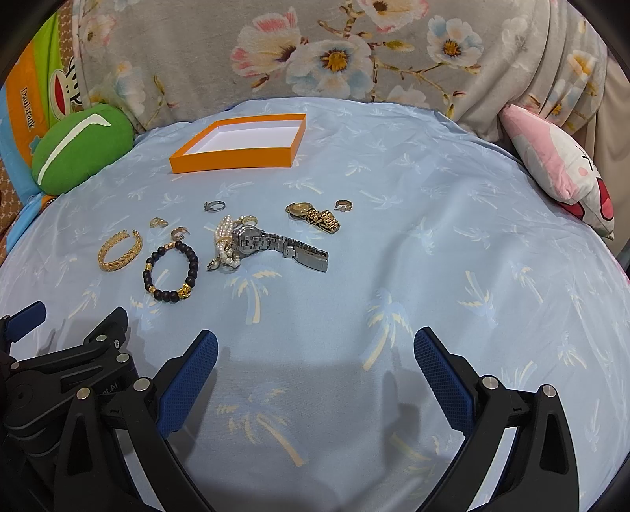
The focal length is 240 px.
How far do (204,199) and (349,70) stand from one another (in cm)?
49.9

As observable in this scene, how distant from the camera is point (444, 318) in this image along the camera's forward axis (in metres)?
0.153

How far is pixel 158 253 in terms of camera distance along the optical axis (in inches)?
7.61

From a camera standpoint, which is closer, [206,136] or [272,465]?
[272,465]

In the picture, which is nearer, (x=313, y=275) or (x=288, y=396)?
(x=288, y=396)

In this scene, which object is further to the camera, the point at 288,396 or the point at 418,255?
the point at 418,255

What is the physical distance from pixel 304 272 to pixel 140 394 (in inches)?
5.64

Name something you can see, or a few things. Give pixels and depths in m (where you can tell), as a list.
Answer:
- pearl bracelet (225, 245)
- silver watch (280, 245): 0.199 m
- black bead bracelet (172, 271)
- gold watch (314, 216): 0.228 m
- gold bangle (119, 251)
- silver ring (215, 206)

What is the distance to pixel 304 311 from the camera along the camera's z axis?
0.525 feet

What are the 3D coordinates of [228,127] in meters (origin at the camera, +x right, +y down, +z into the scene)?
(-0.196, -0.308, 0.457)

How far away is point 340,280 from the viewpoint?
0.180m

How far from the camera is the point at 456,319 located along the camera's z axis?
15.2 cm

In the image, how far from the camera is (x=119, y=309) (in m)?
0.124

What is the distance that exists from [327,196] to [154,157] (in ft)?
1.383

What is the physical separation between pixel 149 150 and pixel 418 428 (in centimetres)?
65.7

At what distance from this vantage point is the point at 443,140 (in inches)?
18.44

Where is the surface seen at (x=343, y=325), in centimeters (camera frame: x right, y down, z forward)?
(1.7, 3.9, 15.3)

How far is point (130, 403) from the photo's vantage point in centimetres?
5.1
